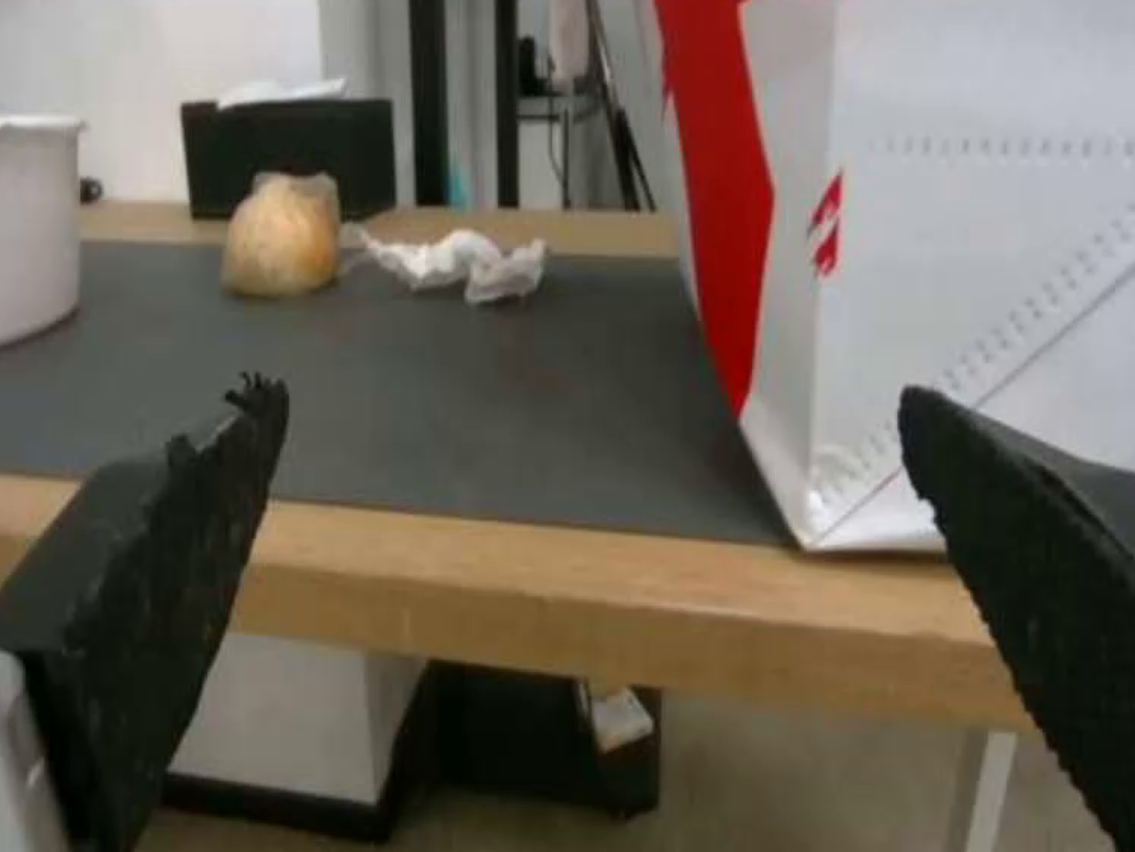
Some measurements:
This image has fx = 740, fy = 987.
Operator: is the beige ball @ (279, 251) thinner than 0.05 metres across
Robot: no
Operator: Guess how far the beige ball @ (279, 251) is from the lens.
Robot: Somewhere near 0.499 metres.
